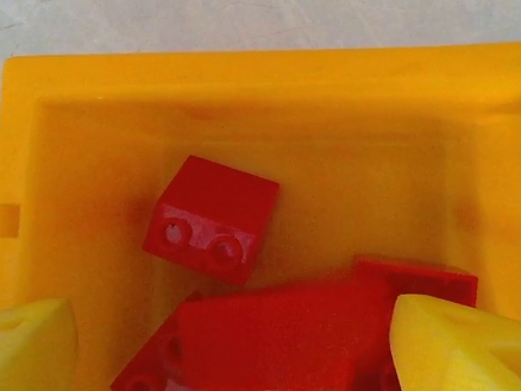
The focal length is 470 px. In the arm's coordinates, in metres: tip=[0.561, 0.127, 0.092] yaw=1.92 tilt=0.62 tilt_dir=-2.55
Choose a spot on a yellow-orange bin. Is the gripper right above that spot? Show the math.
Yellow-orange bin: pixel (267, 73)
Spot straight below the gripper: (251, 295)
Gap right in the picture ~ 0.009 m
Gap up in the picture ~ 0.048 m
Picture right, in the arm's axes = (cos(yaw), sin(yaw)) = (cos(1.92), sin(1.92)) = (-0.342, 0.940)
Picture up, in the arm's axes = (-sin(yaw), cos(yaw)) = (-0.940, -0.342)
Move = gap right * picture right + gap up * picture up = 0.009 * (-0.342, 0.940) + 0.048 * (-0.940, -0.342) = (-0.048, -0.008) m
New position = tip + move = (0.561, 0.127) + (-0.048, -0.008) = (0.513, 0.119) m
Distance to move = sqrt((-0.048)**2 + (-0.008)**2) = 0.049 m
Lined up (within 0.02 m)? 0.049 >= 0.02, so no
